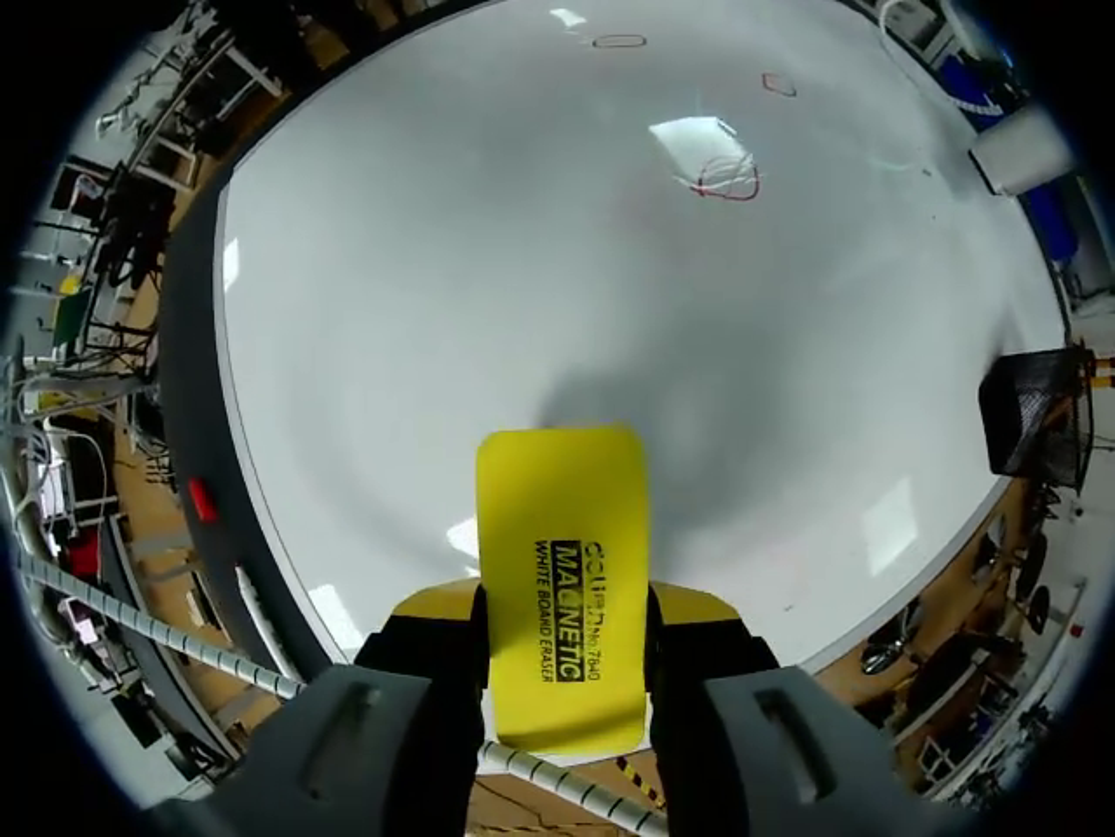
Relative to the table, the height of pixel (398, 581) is 0 centimeters.
